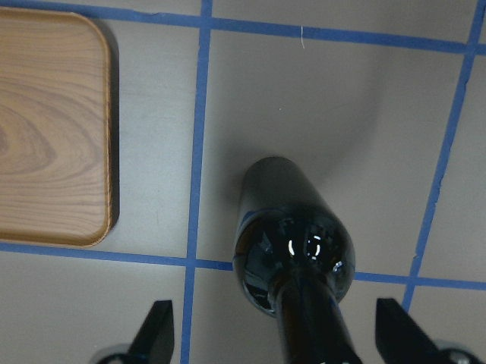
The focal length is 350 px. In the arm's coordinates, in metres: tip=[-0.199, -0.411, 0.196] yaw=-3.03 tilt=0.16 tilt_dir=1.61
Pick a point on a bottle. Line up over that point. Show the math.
Bottle: pixel (293, 228)
Spot straight below the gripper: (272, 309)
Offset right in the image ≈ 0.014 m
Offset up in the image ≈ 0.024 m
Image right, in the arm's axes = (cos(yaw), sin(yaw)) = (cos(-3.03), sin(-3.03)) = (-0.994, -0.111)
Image up, in the arm's axes = (-sin(yaw), cos(yaw)) = (0.111, -0.994)
Move = offset right * image right + offset up * image up = 0.014 * (-0.994, -0.111) + 0.024 * (0.111, -0.994) = (-0.011, -0.025) m
New position = tip + move = (-0.199, -0.411) + (-0.011, -0.025) = (-0.210, -0.436) m
Length of the move = sqrt((-0.011)^2 + (-0.025)^2) = 0.027 m
Already lined up (within 0.02 m)? 0.027 >= 0.02, so no
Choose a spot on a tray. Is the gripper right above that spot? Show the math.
Tray: pixel (46, 129)
Spot straight below the gripper: (272, 309)
Offset right in the image ≈ -0.206 m
Offset up in the image ≈ 0.060 m
Image right, in the arm's axes = (cos(yaw), sin(yaw)) = (cos(-3.03), sin(-3.03)) = (-0.994, -0.111)
Image up, in the arm's axes = (-sin(yaw), cos(yaw)) = (0.111, -0.994)
Move = offset right * image right + offset up * image up = -0.206 * (-0.994, -0.111) + 0.060 * (0.111, -0.994) = (0.211, -0.037) m
New position = tip + move = (-0.199, -0.411) + (0.211, -0.037) = (0.012, -0.448) m
Length of the move = sqrt(0.211^2 + (-0.037)^2) = 0.214 m
Lined up (within 0.02 m)? 0.214 >= 0.02, so no
